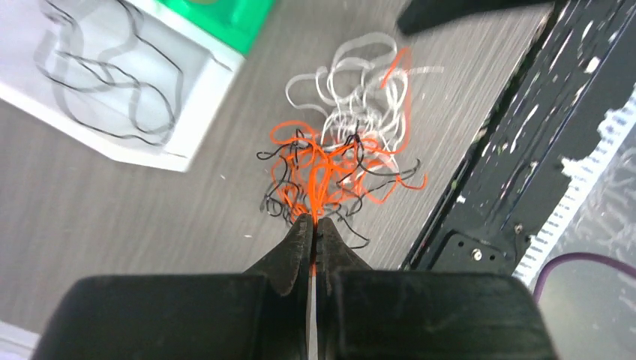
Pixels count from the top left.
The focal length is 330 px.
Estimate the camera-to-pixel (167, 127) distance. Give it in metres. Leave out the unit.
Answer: 0.322
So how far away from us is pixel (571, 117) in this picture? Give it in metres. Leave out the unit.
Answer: 0.322
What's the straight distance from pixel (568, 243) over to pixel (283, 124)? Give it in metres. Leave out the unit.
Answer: 0.339
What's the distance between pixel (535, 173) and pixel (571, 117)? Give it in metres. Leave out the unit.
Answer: 0.064
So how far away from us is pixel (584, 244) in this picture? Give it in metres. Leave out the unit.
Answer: 0.356
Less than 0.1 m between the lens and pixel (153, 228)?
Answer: No
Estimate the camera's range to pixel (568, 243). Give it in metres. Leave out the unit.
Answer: 0.356
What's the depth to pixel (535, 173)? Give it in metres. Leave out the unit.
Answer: 0.336
